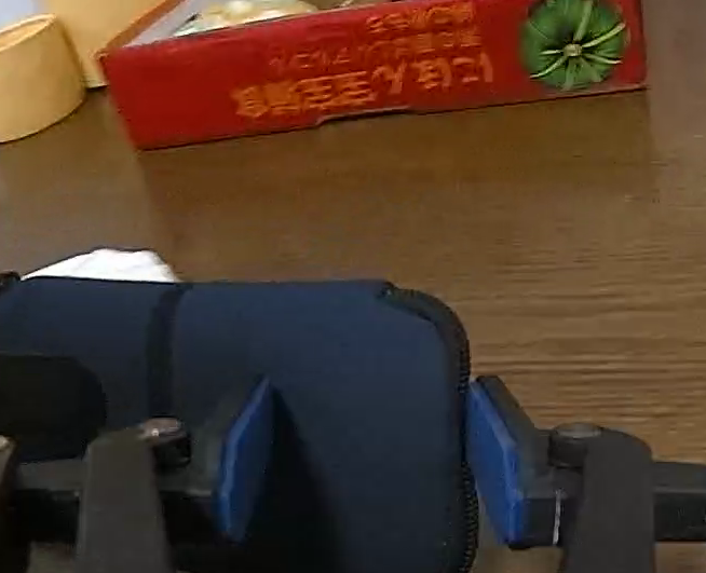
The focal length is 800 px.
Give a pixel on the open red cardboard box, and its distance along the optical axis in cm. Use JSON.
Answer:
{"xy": [366, 64], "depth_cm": 42.9}

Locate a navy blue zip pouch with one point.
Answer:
[322, 365]

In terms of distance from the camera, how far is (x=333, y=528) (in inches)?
5.20

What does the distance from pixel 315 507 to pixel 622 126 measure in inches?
12.09

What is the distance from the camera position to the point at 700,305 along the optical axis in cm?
26.5

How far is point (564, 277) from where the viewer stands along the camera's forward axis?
0.299 meters

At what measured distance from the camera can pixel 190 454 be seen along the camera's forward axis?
0.325ft

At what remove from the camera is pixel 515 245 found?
324 mm

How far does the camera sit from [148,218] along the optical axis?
0.428 metres

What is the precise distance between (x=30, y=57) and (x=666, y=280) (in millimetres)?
504

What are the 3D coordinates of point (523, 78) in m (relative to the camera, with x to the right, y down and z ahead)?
(0.091, -0.111, 0.415)

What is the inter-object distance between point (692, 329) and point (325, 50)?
26.0cm

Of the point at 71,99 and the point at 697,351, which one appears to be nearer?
the point at 697,351

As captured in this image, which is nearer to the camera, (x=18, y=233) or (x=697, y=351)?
(x=697, y=351)

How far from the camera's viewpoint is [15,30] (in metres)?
0.632

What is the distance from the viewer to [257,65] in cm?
44.3

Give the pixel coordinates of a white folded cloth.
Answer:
(111, 262)

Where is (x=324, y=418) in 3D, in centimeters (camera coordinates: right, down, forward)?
(-0.5, 2.2, 13.3)

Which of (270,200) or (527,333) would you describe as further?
(270,200)

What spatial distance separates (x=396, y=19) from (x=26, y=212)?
259 mm
